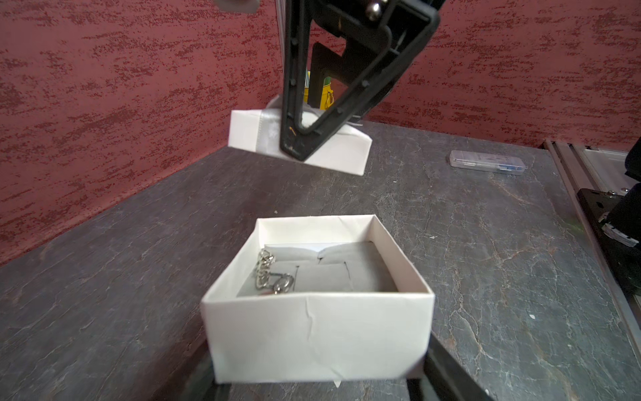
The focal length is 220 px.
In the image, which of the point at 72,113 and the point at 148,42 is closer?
the point at 72,113

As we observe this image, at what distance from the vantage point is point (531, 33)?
46.4 cm

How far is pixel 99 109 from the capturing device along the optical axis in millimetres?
387

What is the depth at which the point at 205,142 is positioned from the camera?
57.6 centimetres

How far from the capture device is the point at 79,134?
375 mm

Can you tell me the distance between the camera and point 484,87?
54.6 cm

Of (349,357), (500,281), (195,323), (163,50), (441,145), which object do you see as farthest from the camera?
(441,145)

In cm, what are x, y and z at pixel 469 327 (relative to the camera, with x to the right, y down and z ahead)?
(15.7, 12.5, 23.3)

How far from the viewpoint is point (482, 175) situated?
44.1 centimetres

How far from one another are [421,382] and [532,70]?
26.85 inches

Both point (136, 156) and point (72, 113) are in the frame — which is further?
point (136, 156)

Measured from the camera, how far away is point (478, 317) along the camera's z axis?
0.790ft

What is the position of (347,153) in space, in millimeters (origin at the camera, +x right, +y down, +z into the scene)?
(19, -28, 146)

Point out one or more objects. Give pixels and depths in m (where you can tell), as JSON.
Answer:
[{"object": "table", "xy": [486, 243], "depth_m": 0.315}, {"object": "lid", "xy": [250, 133], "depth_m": 0.129}, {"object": "necklace", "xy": [268, 274]}, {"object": "box", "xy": [316, 333], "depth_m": 0.070}]

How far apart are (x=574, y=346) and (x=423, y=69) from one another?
1.919 ft

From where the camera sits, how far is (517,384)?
194mm

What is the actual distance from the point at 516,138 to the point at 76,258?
90.7 centimetres

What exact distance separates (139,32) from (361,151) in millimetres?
502
